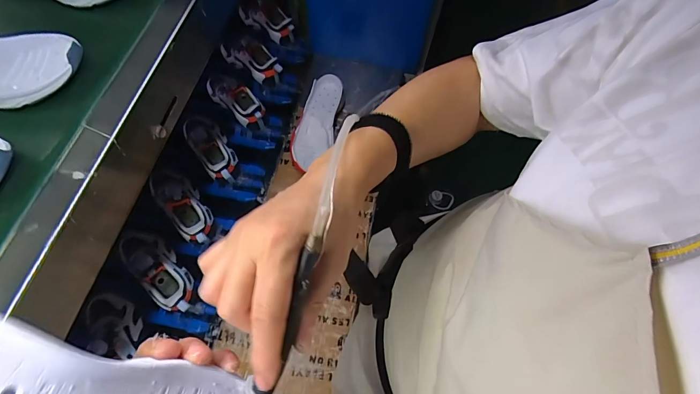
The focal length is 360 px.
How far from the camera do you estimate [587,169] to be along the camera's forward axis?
0.218m

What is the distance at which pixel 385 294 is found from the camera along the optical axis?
394 millimetres

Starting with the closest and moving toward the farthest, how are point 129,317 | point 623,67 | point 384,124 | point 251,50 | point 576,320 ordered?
point 576,320, point 623,67, point 384,124, point 129,317, point 251,50

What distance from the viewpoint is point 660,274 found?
16.5cm

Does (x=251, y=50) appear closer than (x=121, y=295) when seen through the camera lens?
No

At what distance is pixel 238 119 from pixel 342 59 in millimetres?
281

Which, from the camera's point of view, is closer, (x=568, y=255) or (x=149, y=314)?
(x=568, y=255)

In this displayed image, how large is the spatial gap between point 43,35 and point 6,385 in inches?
14.62

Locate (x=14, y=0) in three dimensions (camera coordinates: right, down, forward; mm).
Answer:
(-399, -234, 423)

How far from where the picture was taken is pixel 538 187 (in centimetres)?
24.8

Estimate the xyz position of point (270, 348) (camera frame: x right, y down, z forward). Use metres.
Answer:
(-0.047, 0.090, 0.211)

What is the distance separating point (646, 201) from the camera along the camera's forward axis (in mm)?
181

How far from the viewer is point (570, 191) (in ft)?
0.731

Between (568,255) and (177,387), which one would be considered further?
(177,387)

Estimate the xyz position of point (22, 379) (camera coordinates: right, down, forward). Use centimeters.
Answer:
(-15.4, 8.6, 16.7)

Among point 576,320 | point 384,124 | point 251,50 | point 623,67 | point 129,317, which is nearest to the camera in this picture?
point 576,320

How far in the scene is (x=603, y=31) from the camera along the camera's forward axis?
0.233 metres

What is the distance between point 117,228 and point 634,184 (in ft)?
2.524

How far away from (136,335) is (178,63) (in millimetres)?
653

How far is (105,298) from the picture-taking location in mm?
640

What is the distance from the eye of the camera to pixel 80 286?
62.5 centimetres

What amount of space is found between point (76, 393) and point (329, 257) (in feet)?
0.499

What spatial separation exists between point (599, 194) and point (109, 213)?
0.770 metres
